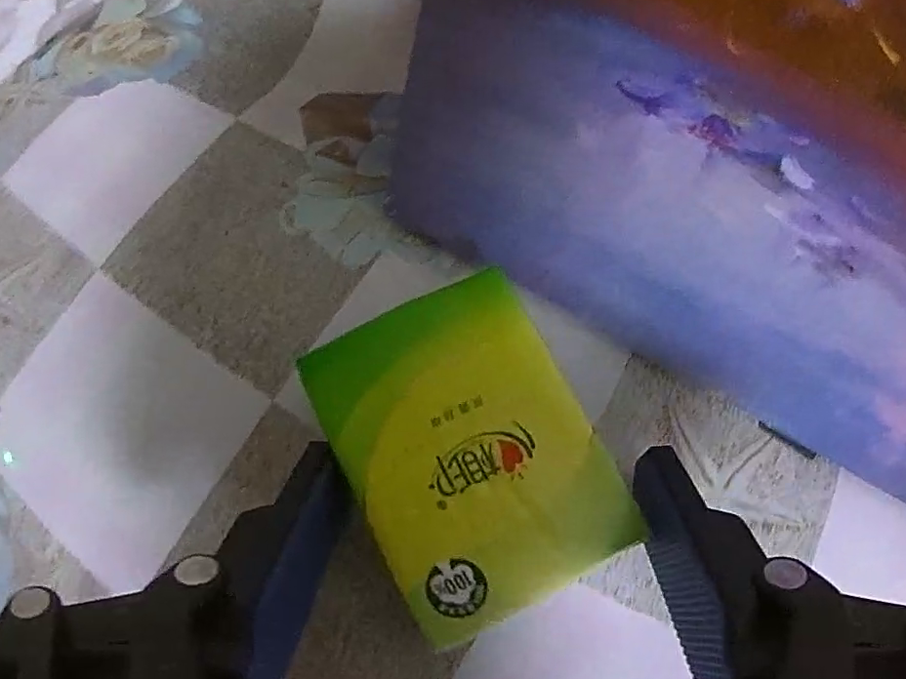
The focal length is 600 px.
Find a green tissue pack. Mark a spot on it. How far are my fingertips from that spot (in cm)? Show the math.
Where the fingertips would meet: at (487, 460), depth ≈ 12.9 cm
Green tissue pack: at (480, 473), depth ≈ 10.4 cm
Ahead = object depth − fingertip depth = 10.4 − 12.9 = -2.5 cm
Right of the fingertips ≈ -0.1 cm
Down from the fingertips ≈ -0.5 cm
Distance = √(ahead² + right² + down²) = √((-2.5)² + (-0.1)² + (-0.5)²) = 2.6 cm
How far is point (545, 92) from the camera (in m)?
0.11
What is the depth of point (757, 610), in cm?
6.9
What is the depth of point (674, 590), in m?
0.09
